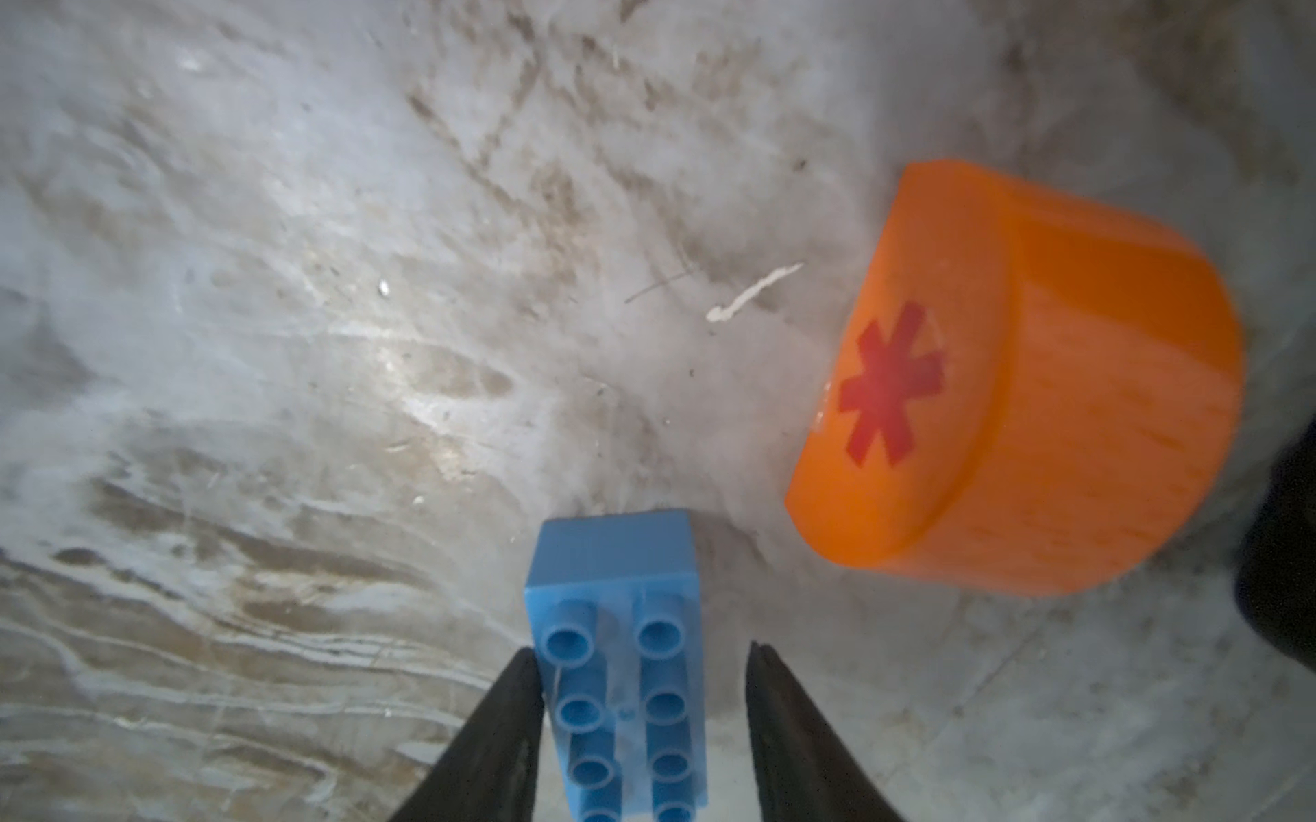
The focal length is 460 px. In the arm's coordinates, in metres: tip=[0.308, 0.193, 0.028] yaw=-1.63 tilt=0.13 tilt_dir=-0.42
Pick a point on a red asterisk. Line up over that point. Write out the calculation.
Red asterisk: pixel (898, 378)
Going straight down, the gripper lands at: (651, 671)
Gap right in the picture ~ 0.035 m
Gap up in the picture ~ 0.061 m
Picture right, in the arm's axes = (cos(yaw), sin(yaw)) = (cos(-1.63), sin(-1.63)) = (-0.059, -0.998)
Picture up, in the arm's axes = (-sin(yaw), cos(yaw)) = (0.998, -0.059)
Move = gap right * picture right + gap up * picture up = 0.035 * (-0.059, -0.998) + 0.061 * (0.998, -0.059) = (0.059, -0.039) m
Goal = tip + move = (0.308, 0.193) + (0.059, -0.039) = (0.367, 0.154) m
Distance to move = sqrt(0.059**2 + (-0.039)**2) = 0.071 m
Lined up to begin with (within 0.02 m)? 0.071 >= 0.02, so no
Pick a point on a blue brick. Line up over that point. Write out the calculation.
Blue brick: pixel (614, 575)
Going straight down, the gripper lands at: (651, 671)
Gap right in the picture ~ -0.008 m
Gap up in the picture ~ 0.026 m
Picture right, in the arm's axes = (cos(yaw), sin(yaw)) = (cos(-1.63), sin(-1.63)) = (-0.059, -0.998)
Picture up, in the arm's axes = (-sin(yaw), cos(yaw)) = (0.998, -0.059)
Move = gap right * picture right + gap up * picture up = -0.008 * (-0.059, -0.998) + 0.026 * (0.998, -0.059) = (0.026, 0.006) m
Goal = tip + move = (0.308, 0.193) + (0.026, 0.006) = (0.334, 0.199) m
Distance to move = sqrt(0.026**2 + 0.006**2) = 0.027 m
Lined up to begin with (within 0.02 m)? 0.027 >= 0.02, so no
